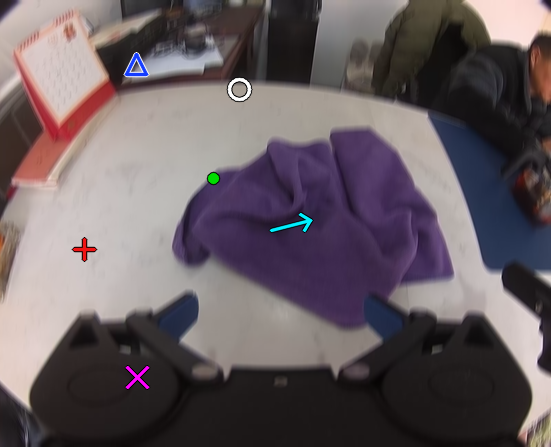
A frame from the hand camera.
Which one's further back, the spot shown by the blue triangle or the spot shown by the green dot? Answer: The spot shown by the blue triangle.
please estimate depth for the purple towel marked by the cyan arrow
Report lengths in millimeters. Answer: 303 mm.
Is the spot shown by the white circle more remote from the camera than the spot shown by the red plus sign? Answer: Yes.
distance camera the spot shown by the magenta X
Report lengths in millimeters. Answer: 51 mm.
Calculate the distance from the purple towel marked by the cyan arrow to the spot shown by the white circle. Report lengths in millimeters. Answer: 360 mm.
